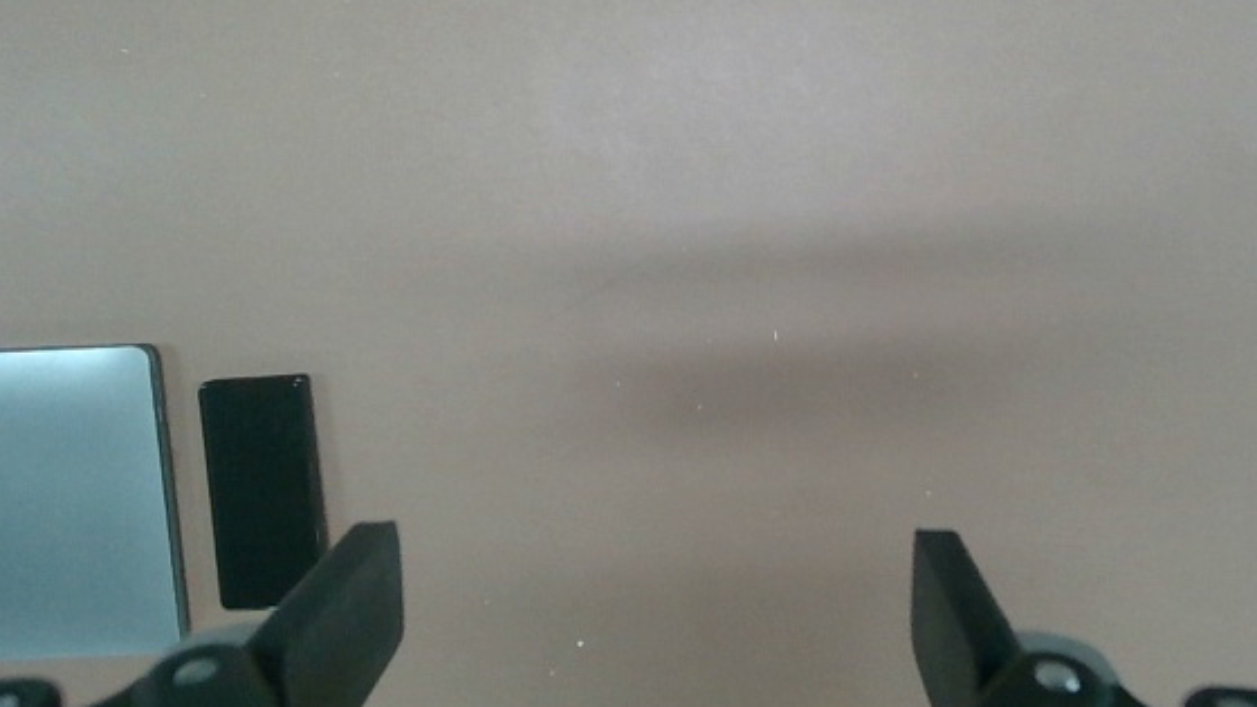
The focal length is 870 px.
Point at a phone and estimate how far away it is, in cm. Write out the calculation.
Position in the image: (261, 447)
Edge pixels: (212, 496), (319, 485)
Span in pixels = √((319 - 212)² + (496 - 485)²) = 108 px
Physical span ≈ 7.3 cm
Depth = focal length × physical span / span in pixels = 870 × 7.3 / 108 = 58.8 cm
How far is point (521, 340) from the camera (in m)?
0.572
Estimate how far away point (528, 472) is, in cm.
57.8
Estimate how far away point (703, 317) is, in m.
0.569
